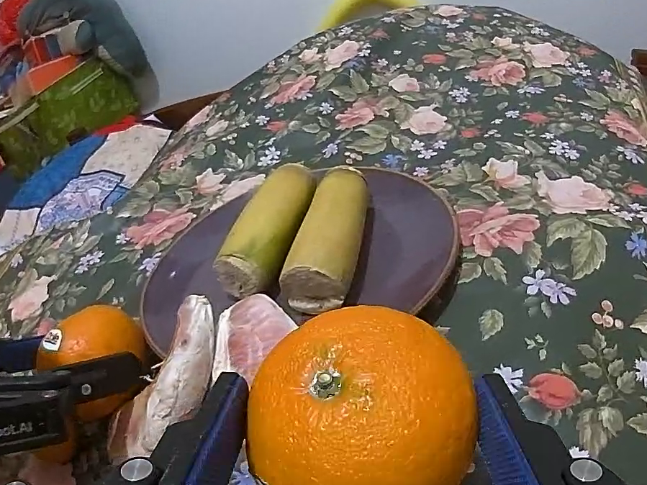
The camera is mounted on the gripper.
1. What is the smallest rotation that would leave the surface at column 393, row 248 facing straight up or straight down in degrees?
14
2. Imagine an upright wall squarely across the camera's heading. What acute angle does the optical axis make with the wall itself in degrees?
54
